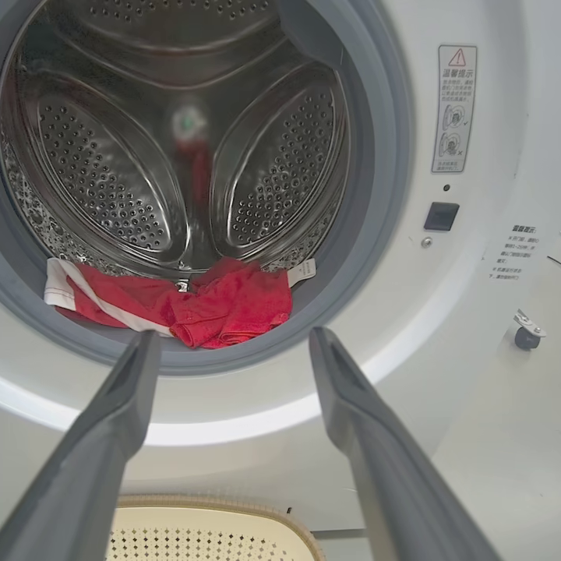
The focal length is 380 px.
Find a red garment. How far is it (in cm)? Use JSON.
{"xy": [239, 305], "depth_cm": 33.9}
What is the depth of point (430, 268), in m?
0.30
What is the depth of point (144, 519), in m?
0.42
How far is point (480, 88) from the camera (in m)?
0.24
